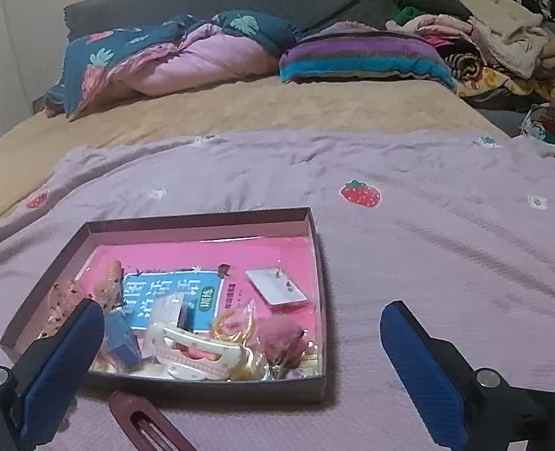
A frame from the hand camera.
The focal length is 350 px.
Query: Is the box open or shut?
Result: The box is open, with its contents in view.
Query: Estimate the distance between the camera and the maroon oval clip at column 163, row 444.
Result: 207 mm
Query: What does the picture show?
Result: A gripper with blue fingers is over a bed with a pale purple sheet, where a shallow box of small items sits near a maroon object, with bedding and a pile of clothes behind.
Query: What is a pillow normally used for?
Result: It is normally used to support the head while resting or sleeping.
